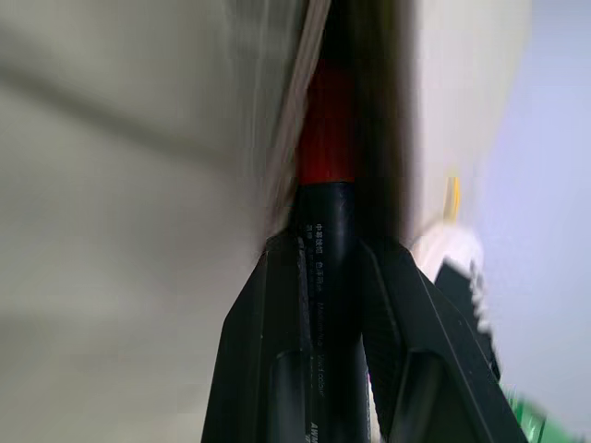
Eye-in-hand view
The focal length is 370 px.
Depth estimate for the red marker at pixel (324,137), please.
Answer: Roughly 8.6 cm
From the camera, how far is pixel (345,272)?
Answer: Roughly 8.4 cm
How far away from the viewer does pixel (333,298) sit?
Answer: Roughly 8.4 cm
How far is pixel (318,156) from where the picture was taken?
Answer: Roughly 8.6 cm
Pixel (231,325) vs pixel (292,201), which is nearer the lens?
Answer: Pixel (231,325)
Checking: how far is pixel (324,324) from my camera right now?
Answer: Roughly 8.4 cm
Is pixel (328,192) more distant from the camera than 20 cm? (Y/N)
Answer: N
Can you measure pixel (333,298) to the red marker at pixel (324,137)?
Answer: Roughly 3.8 cm
